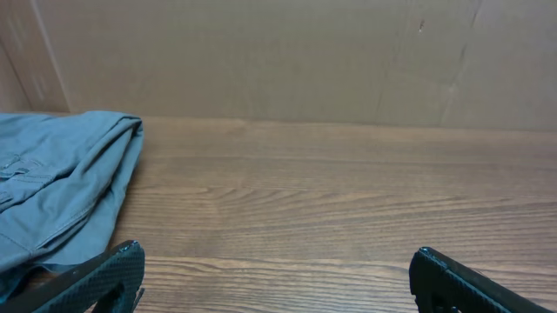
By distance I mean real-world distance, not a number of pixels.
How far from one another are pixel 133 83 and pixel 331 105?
41.7 centimetres

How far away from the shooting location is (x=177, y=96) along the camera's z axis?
597 mm

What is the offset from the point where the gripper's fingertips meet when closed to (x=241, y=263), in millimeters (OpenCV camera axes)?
(-39, 77, 201)

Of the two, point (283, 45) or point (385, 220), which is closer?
point (385, 220)

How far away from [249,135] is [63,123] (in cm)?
29.4

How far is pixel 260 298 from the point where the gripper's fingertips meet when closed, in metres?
0.20

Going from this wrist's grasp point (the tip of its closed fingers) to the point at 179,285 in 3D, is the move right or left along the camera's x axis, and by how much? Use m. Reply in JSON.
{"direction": "left", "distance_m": 0.095}

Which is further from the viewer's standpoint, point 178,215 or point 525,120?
point 525,120

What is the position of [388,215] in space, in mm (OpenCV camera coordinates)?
(143, 76, 370)

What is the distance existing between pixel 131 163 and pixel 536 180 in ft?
2.04

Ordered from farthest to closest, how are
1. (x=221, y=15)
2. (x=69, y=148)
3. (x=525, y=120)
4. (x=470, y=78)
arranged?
(x=525, y=120)
(x=470, y=78)
(x=221, y=15)
(x=69, y=148)

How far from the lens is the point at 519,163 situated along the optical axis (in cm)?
50.4

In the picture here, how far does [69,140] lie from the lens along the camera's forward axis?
352 millimetres

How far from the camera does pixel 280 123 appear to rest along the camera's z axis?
61.5cm

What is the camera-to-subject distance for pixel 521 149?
1.814 feet

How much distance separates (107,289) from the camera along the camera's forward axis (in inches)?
3.00

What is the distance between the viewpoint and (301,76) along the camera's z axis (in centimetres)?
57.9

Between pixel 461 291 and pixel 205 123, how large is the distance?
1.874 ft

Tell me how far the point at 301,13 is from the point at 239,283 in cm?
46.7

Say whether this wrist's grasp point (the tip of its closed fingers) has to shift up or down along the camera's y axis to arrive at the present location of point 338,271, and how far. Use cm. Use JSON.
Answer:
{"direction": "down", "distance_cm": 8.5}

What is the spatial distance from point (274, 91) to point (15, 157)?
42.3 cm

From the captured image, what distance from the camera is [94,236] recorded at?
27.7 cm

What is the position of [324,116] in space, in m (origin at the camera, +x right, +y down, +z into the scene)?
(0.097, -0.091, 0.620)

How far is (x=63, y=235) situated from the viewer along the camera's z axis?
0.26m

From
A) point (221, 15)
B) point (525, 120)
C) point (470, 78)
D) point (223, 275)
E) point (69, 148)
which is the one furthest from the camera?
point (525, 120)

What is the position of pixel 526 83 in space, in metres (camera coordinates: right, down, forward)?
(0.521, -0.155, 0.589)

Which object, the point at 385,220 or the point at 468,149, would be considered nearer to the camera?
the point at 385,220
